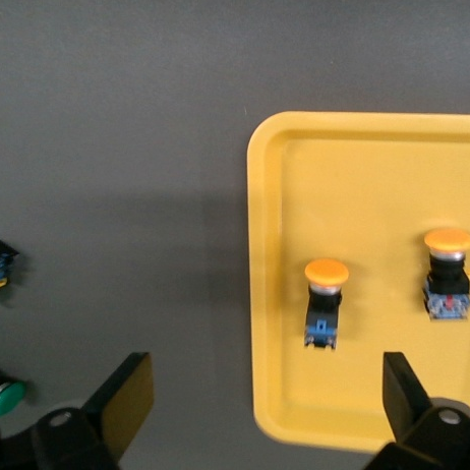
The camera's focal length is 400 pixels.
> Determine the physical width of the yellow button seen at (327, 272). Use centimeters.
around 3.8 cm
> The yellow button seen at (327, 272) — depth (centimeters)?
around 35.3 cm
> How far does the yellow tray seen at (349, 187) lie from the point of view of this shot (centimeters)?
around 35.5 cm
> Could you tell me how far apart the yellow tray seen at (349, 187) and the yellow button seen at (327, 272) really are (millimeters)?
around 79 mm
